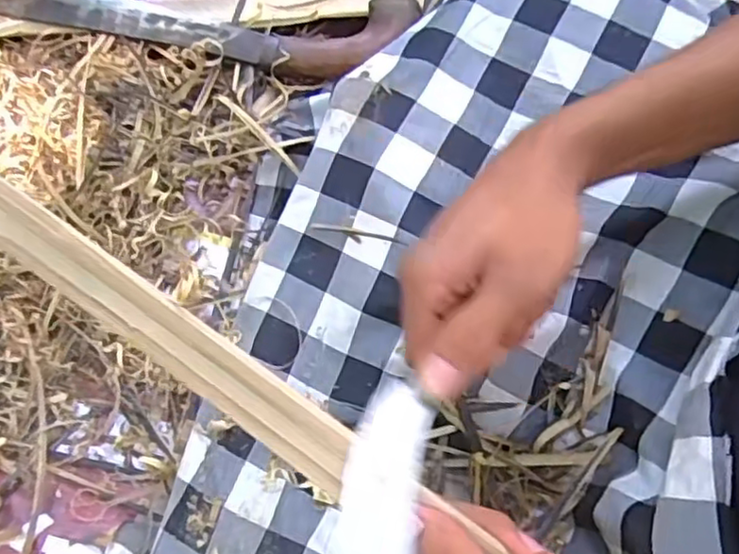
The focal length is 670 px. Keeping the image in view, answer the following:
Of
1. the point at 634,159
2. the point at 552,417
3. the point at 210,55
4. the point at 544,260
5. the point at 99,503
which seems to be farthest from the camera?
the point at 210,55

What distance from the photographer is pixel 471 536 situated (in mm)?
284

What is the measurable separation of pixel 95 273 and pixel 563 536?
1.001ft

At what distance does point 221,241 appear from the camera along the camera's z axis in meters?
0.538

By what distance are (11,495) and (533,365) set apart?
0.371 metres

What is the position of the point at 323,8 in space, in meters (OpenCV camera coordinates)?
(-0.041, -0.235, 0.583)

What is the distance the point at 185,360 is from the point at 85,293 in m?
0.057

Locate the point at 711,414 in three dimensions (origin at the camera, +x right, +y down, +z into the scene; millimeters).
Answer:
(165, 66, 337)

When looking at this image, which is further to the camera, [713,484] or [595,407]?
[595,407]

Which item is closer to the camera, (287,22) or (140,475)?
(140,475)

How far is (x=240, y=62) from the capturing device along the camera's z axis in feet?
1.888

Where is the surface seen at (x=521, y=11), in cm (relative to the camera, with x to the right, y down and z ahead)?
(10.5, -18.4, 46.9)

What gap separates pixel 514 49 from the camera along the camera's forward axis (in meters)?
0.465

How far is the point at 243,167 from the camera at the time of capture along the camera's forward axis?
0.565 meters

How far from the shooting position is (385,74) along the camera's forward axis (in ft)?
1.519

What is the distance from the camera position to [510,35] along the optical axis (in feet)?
1.529

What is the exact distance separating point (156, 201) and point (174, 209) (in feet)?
0.055

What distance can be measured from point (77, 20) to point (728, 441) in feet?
1.921

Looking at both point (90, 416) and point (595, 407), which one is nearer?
point (595, 407)

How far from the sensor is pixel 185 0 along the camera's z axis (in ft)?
1.945

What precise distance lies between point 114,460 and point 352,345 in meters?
0.207

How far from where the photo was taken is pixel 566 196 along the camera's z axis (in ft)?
1.022

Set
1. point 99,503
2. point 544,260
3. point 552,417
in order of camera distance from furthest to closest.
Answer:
point 99,503 → point 552,417 → point 544,260
